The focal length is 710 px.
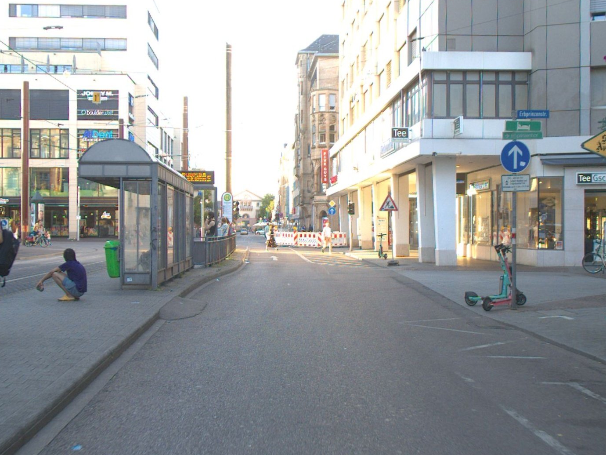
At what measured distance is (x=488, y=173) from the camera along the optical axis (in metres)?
33.5

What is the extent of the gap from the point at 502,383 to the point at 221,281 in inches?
505

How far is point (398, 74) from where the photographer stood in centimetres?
3786

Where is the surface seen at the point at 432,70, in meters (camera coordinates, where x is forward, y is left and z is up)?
(28.26, -5.14, 5.94)

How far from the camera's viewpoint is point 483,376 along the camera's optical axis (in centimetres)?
761

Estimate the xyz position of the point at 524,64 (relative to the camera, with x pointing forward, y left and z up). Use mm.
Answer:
(28247, -8748, 6145)

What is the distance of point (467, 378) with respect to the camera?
293 inches

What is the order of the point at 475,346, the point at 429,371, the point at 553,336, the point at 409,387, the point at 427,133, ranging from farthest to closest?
the point at 427,133
the point at 553,336
the point at 475,346
the point at 429,371
the point at 409,387

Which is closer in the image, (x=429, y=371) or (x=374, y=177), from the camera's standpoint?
(x=429, y=371)

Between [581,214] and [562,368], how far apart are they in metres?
26.0

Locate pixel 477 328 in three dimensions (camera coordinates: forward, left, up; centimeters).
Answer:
(1156, -283, -155)

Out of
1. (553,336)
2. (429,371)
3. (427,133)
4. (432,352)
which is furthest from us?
(427,133)

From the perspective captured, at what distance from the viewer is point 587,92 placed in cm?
2707

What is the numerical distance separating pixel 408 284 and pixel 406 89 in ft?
48.7

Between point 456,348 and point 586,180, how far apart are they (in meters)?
19.8

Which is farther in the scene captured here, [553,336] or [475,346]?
[553,336]

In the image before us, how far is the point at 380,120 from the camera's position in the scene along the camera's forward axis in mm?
38838

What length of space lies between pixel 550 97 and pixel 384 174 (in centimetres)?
1272

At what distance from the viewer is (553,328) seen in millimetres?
11281

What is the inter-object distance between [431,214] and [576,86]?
803 centimetres

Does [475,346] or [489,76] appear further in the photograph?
[489,76]

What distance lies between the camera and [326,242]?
179 feet

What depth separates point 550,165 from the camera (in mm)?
27485
